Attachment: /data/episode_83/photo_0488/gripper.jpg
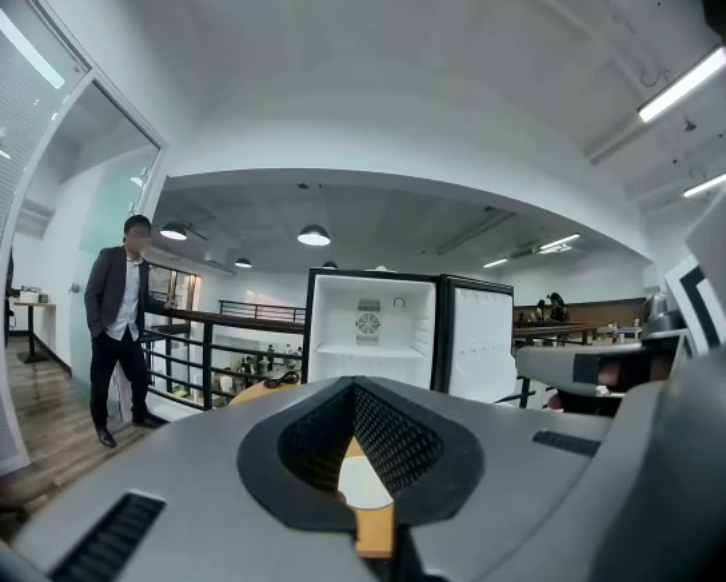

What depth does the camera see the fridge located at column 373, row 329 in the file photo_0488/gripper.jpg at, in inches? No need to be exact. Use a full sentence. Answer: Along the camera's viewing axis, the fridge located at column 373, row 329 in the file photo_0488/gripper.jpg is 31 inches out.
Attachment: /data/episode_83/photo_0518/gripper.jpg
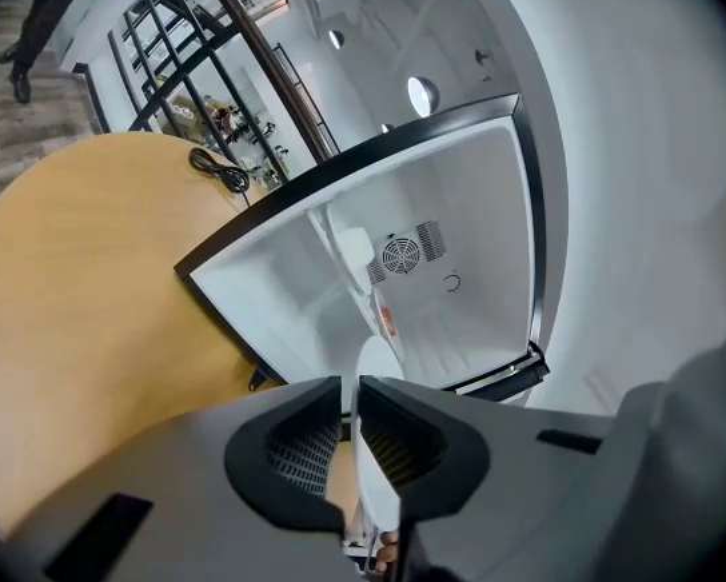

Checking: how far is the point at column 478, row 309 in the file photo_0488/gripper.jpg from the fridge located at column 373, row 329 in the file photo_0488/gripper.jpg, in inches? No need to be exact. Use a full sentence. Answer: From the point at column 478, row 309 in the file photo_0488/gripper.jpg to the fridge located at column 373, row 329 in the file photo_0488/gripper.jpg it is 15 inches.
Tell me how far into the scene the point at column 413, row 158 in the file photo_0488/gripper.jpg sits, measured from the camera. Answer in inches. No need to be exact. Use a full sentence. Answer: Measured from the camera, the point at column 413, row 158 in the file photo_0488/gripper.jpg is 55 inches away.
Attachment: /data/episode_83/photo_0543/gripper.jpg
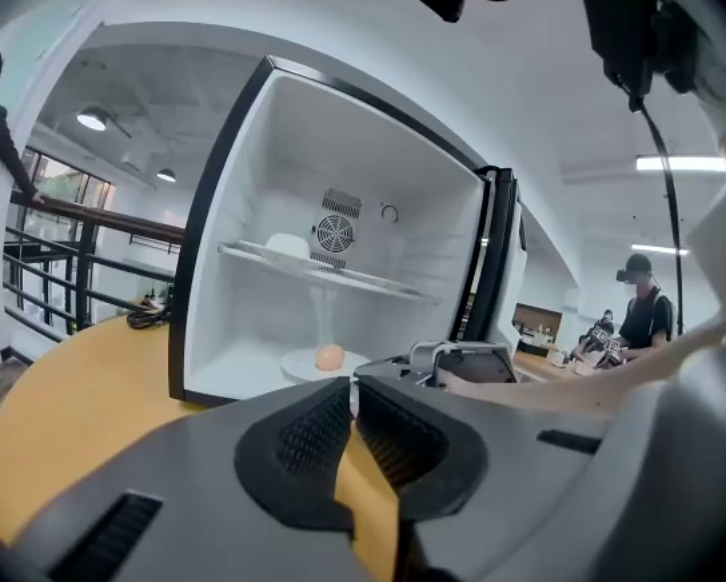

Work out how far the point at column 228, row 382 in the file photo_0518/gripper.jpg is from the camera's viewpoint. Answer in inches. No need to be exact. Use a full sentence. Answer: The point at column 228, row 382 in the file photo_0518/gripper.jpg has a depth from the camera of 10 inches.
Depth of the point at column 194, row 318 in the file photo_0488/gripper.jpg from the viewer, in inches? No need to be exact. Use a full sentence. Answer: The distance between the lens and the point at column 194, row 318 in the file photo_0488/gripper.jpg is 48 inches.
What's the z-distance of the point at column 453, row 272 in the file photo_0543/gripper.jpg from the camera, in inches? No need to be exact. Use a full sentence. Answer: The camera's distance to the point at column 453, row 272 in the file photo_0543/gripper.jpg comes out to 13 inches.
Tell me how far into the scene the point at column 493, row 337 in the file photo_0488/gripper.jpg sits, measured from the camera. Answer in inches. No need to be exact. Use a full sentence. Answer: By my estimate, the point at column 493, row 337 in the file photo_0488/gripper.jpg is 25 inches from the camera.
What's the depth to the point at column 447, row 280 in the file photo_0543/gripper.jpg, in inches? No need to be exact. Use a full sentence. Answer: In camera coordinates, the point at column 447, row 280 in the file photo_0543/gripper.jpg has a depth of 14 inches.
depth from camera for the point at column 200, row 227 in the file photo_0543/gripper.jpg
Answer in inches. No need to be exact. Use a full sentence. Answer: Seen from the camera, the point at column 200, row 227 in the file photo_0543/gripper.jpg lies at a depth of 7 inches.
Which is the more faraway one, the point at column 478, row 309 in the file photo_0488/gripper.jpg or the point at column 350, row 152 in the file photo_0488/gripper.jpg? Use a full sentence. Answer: Seen from the camera, of the point at column 478, row 309 in the file photo_0488/gripper.jpg and the point at column 350, row 152 in the file photo_0488/gripper.jpg the further one is the point at column 350, row 152 in the file photo_0488/gripper.jpg.
